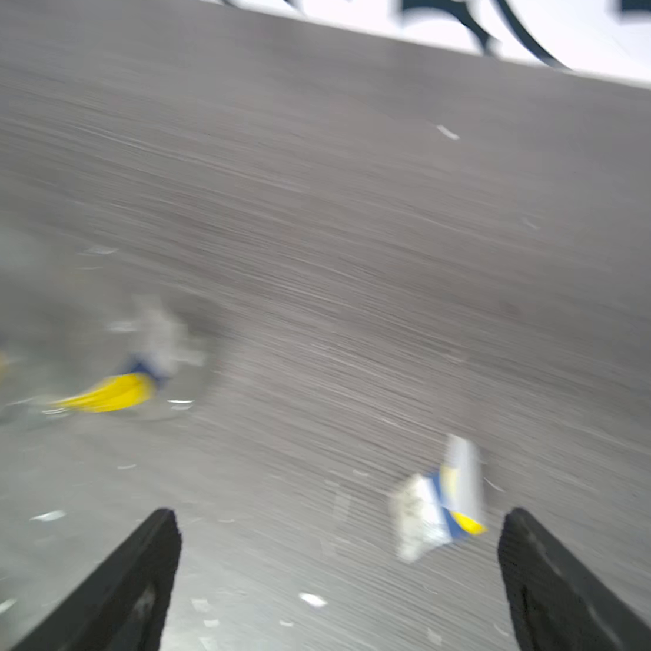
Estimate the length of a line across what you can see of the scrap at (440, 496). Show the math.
Physical span ≈ 6.4 cm
Edge pixels: (392, 502), (484, 492)
Span in the image = √((484 − 392)² + (502 − 492)²) = 93 px
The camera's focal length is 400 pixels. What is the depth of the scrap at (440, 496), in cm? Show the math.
Depth = focal length × physical span / span in the image = 400 × 6.4 / 93 = 27.5 cm
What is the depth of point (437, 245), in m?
0.353
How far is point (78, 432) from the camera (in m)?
0.330
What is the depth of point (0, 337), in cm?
37.3
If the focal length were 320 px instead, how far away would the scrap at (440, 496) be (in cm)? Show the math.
Depth = focal length × physical span / span in the image = 320 × 6.4 / 93 = 22.0 cm
